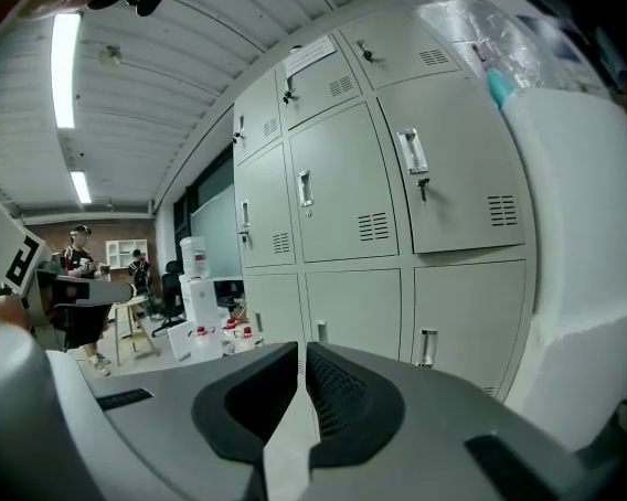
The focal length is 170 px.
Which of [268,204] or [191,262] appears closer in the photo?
[268,204]

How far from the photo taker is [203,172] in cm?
237.3

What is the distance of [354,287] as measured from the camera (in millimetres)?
418

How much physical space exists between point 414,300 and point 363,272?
13.8 centimetres

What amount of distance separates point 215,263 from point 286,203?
88.86 inches

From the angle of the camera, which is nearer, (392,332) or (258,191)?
(392,332)

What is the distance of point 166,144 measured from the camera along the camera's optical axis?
1.714 m

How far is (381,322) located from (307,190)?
41.4 centimetres

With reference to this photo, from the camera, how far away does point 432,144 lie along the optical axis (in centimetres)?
29.4

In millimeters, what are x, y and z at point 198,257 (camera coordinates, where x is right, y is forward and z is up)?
(-1221, 1545, -66)

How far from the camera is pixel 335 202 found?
1.437 feet

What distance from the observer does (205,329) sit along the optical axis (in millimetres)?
1101

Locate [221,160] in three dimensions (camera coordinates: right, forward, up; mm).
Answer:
(-1348, 2128, 1361)

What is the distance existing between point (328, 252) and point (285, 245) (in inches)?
6.03

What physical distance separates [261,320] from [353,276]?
1.386ft

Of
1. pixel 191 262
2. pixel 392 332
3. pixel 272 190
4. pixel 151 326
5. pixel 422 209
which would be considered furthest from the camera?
pixel 151 326

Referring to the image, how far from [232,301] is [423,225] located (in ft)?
6.035

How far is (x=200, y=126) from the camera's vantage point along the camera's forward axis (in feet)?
5.411

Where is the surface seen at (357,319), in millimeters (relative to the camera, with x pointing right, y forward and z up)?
(117, 417, -182)

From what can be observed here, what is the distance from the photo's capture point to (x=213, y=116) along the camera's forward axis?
59.46 inches

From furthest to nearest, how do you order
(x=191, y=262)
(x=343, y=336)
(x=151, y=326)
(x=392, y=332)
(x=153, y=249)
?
(x=153, y=249) > (x=151, y=326) > (x=191, y=262) > (x=343, y=336) > (x=392, y=332)

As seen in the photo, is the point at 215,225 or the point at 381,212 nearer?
the point at 381,212

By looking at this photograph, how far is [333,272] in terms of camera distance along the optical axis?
44.9 cm
